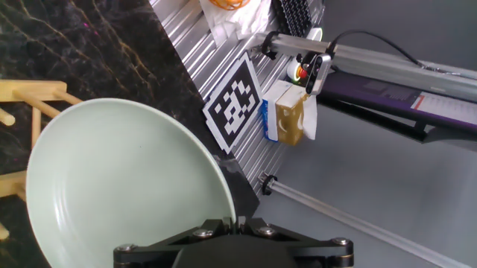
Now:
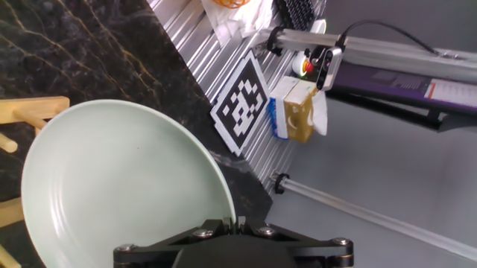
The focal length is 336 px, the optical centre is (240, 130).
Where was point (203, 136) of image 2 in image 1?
[194, 131]
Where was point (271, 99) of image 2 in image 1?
[264, 101]
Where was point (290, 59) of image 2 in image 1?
[285, 63]
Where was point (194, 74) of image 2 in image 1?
[188, 70]
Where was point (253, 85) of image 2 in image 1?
[246, 86]
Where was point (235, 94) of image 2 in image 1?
[227, 93]
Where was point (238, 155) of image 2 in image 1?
[227, 153]
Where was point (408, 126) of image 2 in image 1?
[398, 137]
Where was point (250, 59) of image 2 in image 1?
[244, 61]
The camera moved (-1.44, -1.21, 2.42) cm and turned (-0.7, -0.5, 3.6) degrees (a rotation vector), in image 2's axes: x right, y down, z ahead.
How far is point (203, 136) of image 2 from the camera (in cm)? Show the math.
Match in image 1: (194, 131)
Lens distortion: small
With the camera's turn undone = (194, 131) rotated by (0.7, 0.5, -3.6) degrees = (197, 130)
Parallax in x = 197 − 203 = -6 px, too small to triangulate
Estimated depth ≈ 64.7 cm
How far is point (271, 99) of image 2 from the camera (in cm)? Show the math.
Match in image 1: (264, 101)
Lens distortion: small
With the camera's turn undone = (264, 101) rotated by (0.7, 0.5, -3.6) degrees = (265, 95)
Parallax in x = 265 − 271 = -6 px, too small to triangulate
Estimated depth ≈ 83.0 cm
